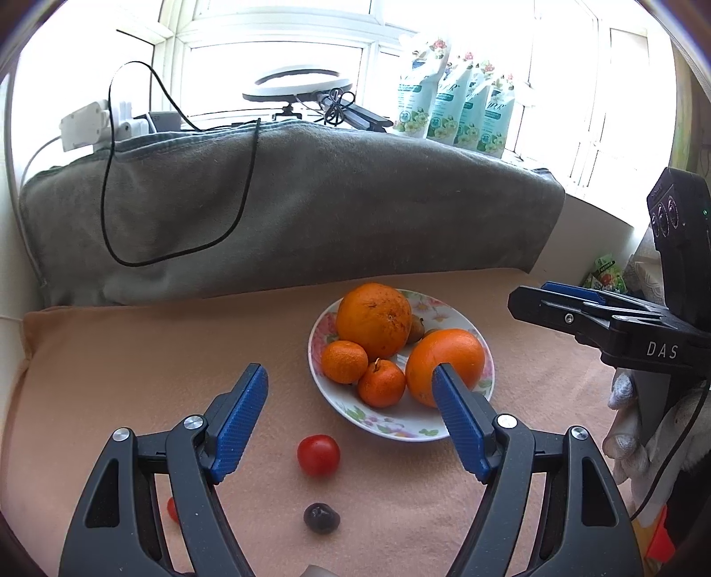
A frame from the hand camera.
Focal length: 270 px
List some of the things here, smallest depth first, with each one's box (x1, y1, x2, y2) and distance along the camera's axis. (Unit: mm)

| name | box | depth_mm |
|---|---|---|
| dark purple fruit | [304, 503, 340, 534] | 132 |
| red tomato | [297, 435, 340, 476] | 167 |
| floral white plate | [308, 289, 495, 442] | 203 |
| large orange fruit | [405, 328, 485, 407] | 204 |
| brown fruit | [321, 340, 368, 384] | 206 |
| brown fruit | [357, 359, 406, 408] | 207 |
| large orange fruit | [336, 283, 412, 361] | 230 |
| gray blanket | [20, 121, 564, 306] | 254 |
| brown fruit | [407, 314, 425, 344] | 277 |
| green white pouch | [391, 34, 451, 138] | 369 |
| green white pouch | [427, 52, 474, 145] | 389 |
| white ring light | [243, 65, 352, 103] | 392 |
| green white pouch | [477, 75, 515, 158] | 408 |
| green white pouch | [453, 60, 495, 150] | 421 |

